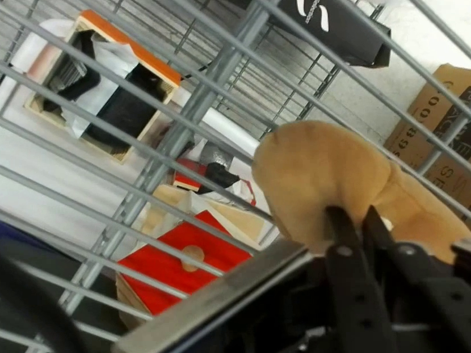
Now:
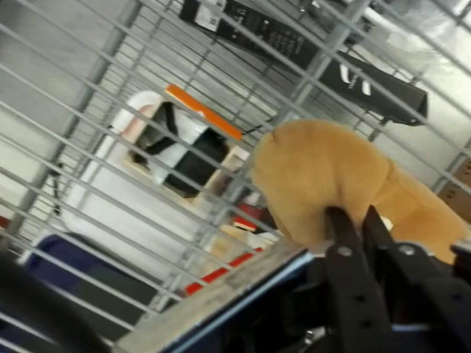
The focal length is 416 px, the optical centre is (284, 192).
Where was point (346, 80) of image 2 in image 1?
[302, 12]
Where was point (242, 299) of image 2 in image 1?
on the gripper
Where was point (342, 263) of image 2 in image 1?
on the gripper
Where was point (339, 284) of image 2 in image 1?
on the gripper
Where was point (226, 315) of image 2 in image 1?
on the gripper
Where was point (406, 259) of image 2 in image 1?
on the gripper
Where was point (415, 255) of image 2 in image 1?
on the gripper
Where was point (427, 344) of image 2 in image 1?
on the gripper
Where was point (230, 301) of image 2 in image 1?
on the gripper
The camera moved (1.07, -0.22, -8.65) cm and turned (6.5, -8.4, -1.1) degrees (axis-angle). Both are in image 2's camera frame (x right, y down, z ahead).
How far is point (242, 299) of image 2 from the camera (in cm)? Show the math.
In image 1: it moves with the camera, so can't triangulate
Depth by eye: about 10.5 cm
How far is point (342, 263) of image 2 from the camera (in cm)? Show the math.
In image 1: it moves with the camera, so can't triangulate
Depth by eye: about 12.4 cm
